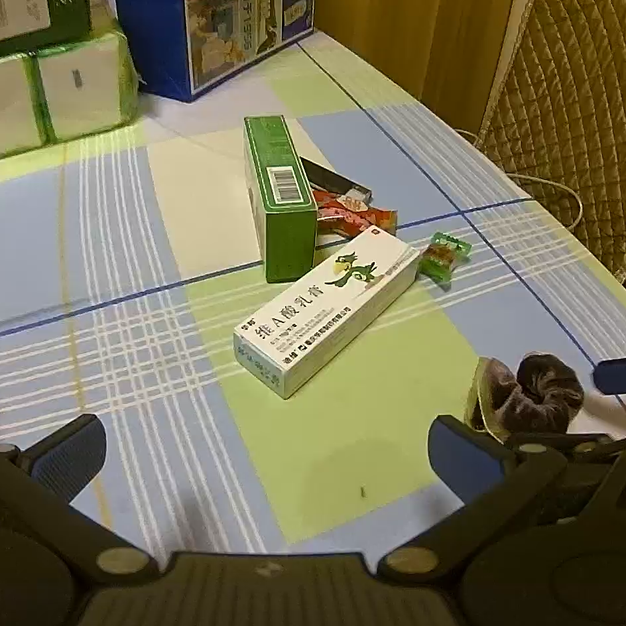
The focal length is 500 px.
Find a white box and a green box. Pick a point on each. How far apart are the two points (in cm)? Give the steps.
White box: pixel (323, 310), depth ≈ 26.5 cm
Green box: pixel (279, 190), depth ≈ 28.6 cm
Difference across the image ≈ 7.3 cm
Depth difference = 28.6 − 26.5 = 2.1 cm
Distance = √(difference across the image² + depth difference²) = √(7.3² + 2.1²) = 7.6 cm
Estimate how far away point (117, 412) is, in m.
0.249
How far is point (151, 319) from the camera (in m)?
0.292
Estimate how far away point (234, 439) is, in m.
0.241
